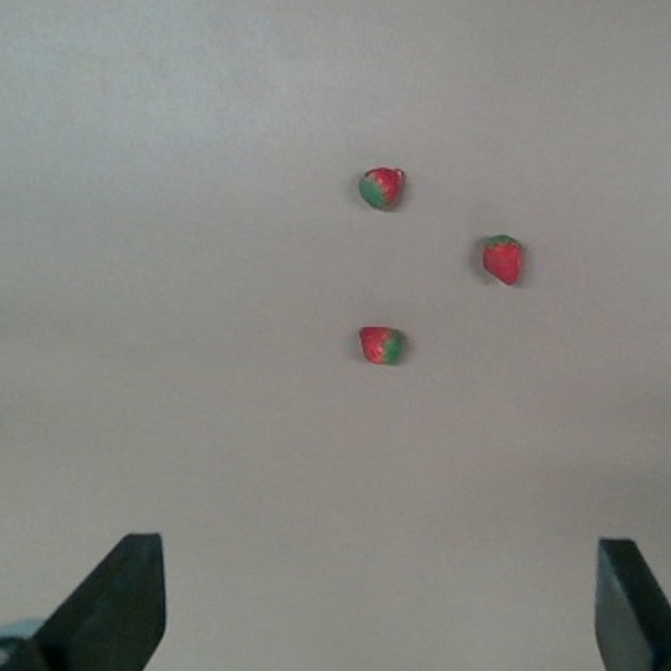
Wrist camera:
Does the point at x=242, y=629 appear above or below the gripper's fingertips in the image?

below

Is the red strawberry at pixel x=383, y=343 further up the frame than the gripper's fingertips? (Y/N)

Y

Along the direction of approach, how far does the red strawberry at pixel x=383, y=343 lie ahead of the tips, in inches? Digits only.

16.9

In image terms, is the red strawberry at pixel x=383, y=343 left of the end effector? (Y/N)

Y

